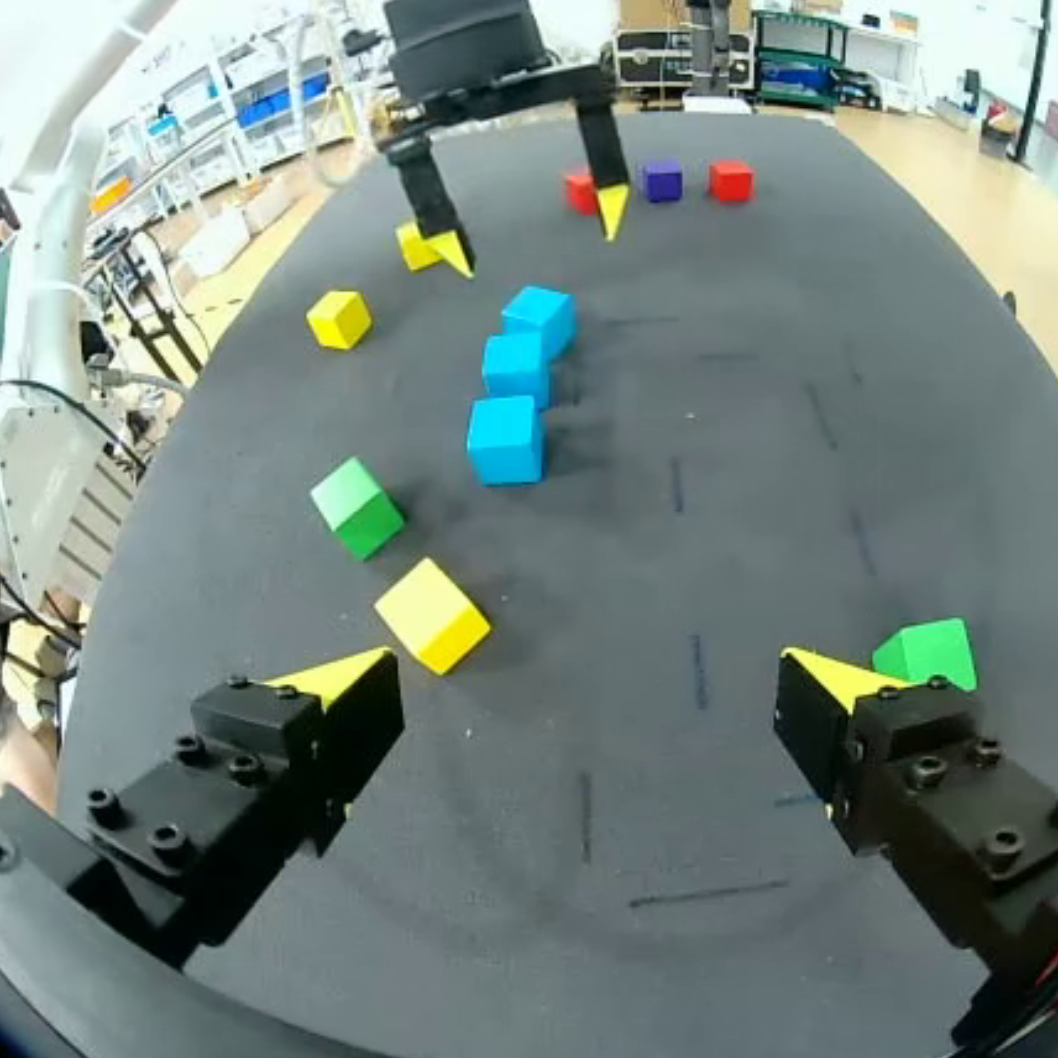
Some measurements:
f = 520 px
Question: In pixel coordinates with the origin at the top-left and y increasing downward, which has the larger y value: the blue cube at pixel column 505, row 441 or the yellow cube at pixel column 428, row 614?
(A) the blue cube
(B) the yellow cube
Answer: B

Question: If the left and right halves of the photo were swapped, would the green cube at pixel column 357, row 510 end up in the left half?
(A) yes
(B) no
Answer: B

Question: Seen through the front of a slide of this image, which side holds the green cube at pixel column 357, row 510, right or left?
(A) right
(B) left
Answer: B

